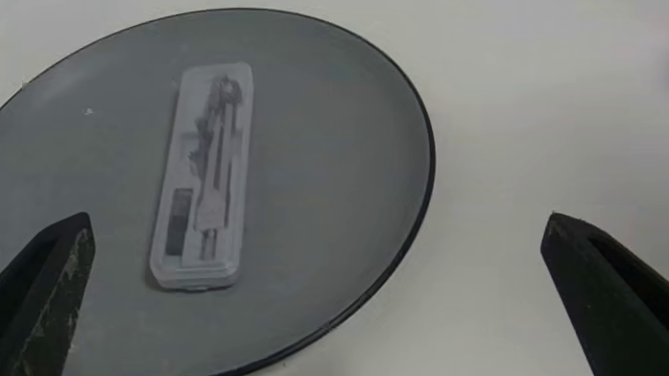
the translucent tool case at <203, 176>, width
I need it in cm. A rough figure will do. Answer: Around 4 centimetres across.
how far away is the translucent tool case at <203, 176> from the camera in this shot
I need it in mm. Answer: The camera is 288 millimetres from the translucent tool case at <203, 176>.
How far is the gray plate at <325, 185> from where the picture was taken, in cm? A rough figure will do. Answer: The camera is 27 centimetres from the gray plate at <325, 185>.
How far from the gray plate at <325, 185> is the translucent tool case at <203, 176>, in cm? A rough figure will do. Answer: Straight line: 6 centimetres.
